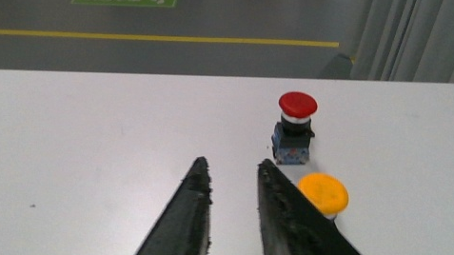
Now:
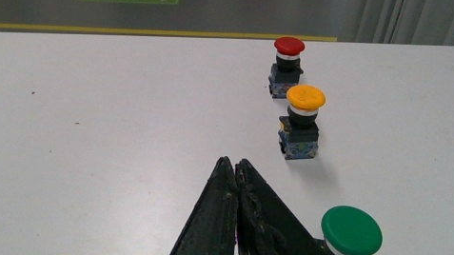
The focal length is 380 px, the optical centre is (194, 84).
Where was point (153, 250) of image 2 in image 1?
out of view
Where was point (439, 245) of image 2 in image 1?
out of view
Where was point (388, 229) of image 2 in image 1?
out of view
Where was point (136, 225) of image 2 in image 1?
out of view
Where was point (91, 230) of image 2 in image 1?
out of view
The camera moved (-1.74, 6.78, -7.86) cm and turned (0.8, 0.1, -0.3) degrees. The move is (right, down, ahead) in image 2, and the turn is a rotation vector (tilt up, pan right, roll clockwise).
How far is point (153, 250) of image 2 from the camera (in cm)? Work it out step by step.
Same point in image 1: out of view, so can't triangulate
Estimated depth ≈ 31.2 cm
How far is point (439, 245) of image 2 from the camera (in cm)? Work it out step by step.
Same point in image 1: out of view, so can't triangulate
Estimated depth ≈ 32.0 cm
